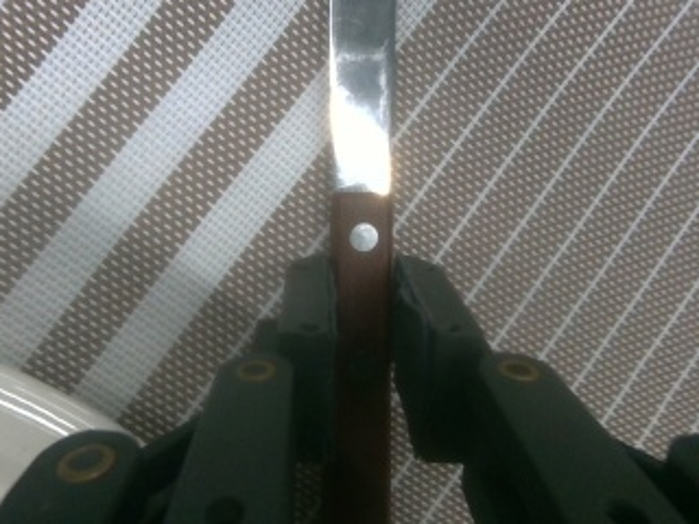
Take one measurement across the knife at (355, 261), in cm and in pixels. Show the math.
True span ≈ 1.1 cm
Edges: (333, 261), (390, 262)
Span in pixels = sqrt((390 - 333)^2 + (262 - 261)^2) = 57 px
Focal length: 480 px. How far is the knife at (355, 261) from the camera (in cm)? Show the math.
Depth = focal length * true span / span in pixels = 480 * 1.1 / 57 = 9.3 cm
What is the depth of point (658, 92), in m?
0.127
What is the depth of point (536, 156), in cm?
12.1
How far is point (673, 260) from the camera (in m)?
0.130
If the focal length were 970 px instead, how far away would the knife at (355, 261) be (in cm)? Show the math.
Depth = focal length * true span / span in pixels = 970 * 1.1 / 57 = 18.7 cm
